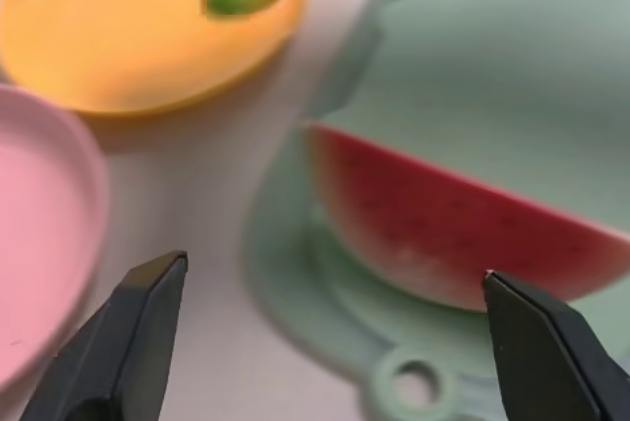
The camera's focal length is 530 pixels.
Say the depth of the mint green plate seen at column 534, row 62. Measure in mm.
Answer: It's about 295 mm away.
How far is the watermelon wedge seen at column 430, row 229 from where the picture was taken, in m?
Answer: The camera is 0.195 m from the watermelon wedge seen at column 430, row 229.
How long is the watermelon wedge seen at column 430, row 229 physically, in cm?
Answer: I'd say 10.6 cm.
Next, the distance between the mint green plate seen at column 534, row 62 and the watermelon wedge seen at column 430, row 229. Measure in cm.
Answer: Around 16.5 cm.
